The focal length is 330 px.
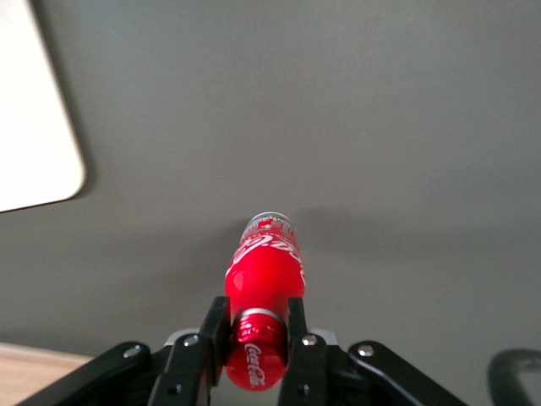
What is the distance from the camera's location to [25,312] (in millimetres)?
400

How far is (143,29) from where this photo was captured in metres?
0.33

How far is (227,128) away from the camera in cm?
35.5

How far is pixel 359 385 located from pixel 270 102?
0.30 meters

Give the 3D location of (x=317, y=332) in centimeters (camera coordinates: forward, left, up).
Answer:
(12.4, -1.6, -4.9)

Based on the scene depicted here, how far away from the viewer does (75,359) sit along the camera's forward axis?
1.351 ft

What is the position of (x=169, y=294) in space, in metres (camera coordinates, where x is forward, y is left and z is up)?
(0.397, 0.128, -0.112)

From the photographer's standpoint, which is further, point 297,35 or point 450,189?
point 450,189

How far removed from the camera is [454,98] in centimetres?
35.2

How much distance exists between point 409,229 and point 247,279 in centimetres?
27.8

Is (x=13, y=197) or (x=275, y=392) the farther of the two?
(x=275, y=392)

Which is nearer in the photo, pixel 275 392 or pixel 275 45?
pixel 275 45

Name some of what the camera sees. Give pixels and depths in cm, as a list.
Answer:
- bottle (264, 271): 17.1 cm

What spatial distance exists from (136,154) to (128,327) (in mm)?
218

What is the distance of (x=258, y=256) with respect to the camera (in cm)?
18.3

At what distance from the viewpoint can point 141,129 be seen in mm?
354

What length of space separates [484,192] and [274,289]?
331mm

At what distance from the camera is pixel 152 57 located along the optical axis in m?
0.34
